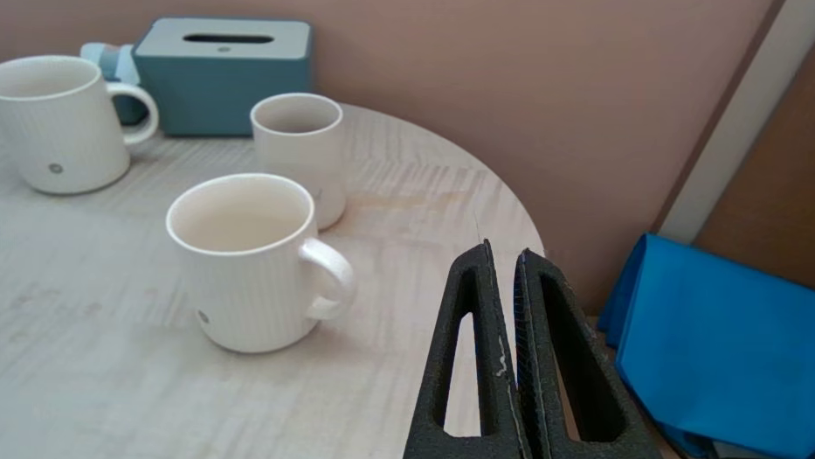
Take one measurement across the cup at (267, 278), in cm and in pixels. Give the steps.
Physical size ≈ 12.4 cm
Edge pixels: (220, 176), (297, 342)
Apparent size = √((297 - 220)² + (342 - 176)²) = 183 px
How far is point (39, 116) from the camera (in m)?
0.455
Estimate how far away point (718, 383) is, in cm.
65.7
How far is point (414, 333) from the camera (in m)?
0.414
